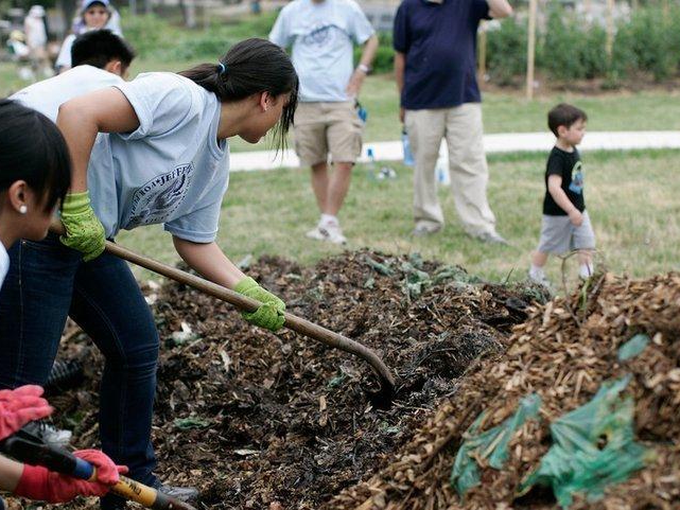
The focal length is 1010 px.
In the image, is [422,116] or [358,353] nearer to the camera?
[358,353]

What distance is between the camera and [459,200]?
7.75m

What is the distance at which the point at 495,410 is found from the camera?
284cm

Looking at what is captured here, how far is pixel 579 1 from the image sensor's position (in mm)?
32253

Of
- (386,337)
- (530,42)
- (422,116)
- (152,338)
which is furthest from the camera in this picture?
(530,42)

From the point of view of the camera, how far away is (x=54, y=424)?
4.87 m

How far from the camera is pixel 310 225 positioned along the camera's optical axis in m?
8.30

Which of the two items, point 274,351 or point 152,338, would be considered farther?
point 274,351

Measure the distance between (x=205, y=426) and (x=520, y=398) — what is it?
77.4 inches

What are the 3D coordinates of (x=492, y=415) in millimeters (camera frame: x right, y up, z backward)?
(428, -449, -2837)

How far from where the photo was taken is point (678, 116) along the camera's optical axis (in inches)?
543

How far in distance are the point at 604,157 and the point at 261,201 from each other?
372 centimetres

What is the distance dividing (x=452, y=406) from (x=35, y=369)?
54.7 inches

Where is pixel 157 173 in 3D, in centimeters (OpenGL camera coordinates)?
(-61, 27, -339)

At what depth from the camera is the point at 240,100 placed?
3468 millimetres

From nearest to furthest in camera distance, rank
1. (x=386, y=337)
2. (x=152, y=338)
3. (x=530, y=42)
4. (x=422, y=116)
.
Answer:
(x=152, y=338), (x=386, y=337), (x=422, y=116), (x=530, y=42)

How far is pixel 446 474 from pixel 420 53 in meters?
5.27

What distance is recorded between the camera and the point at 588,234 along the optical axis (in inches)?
250

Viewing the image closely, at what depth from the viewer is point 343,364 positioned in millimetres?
4368

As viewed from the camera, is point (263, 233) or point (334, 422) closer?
point (334, 422)

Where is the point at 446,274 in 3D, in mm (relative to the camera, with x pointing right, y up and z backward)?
(537, -97, -5131)

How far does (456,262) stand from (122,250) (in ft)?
12.2

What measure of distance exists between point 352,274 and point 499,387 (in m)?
2.45
